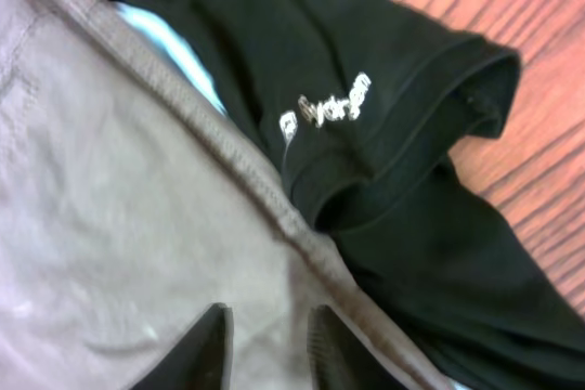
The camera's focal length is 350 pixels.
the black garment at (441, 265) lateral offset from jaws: right by 0.07 metres
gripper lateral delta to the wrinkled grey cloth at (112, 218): left by 0.07 metres
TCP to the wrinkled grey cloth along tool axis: 0.07 metres
